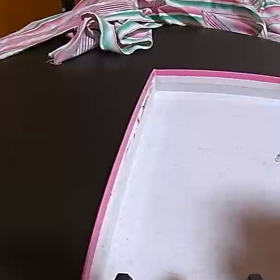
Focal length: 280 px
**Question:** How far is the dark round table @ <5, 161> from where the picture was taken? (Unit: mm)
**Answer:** 288 millimeters, roughly.

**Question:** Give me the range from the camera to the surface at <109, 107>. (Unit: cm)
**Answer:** Approximately 33.0 centimeters.

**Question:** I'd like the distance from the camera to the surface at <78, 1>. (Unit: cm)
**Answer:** The surface at <78, 1> sits about 107.3 centimeters away.

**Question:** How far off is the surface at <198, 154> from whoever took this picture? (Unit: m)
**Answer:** Roughly 0.252 meters from the viewpoint.

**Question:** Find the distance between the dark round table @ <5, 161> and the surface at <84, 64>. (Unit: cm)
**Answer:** Around 21.0 centimeters.

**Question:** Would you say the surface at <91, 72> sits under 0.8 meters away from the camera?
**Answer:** yes

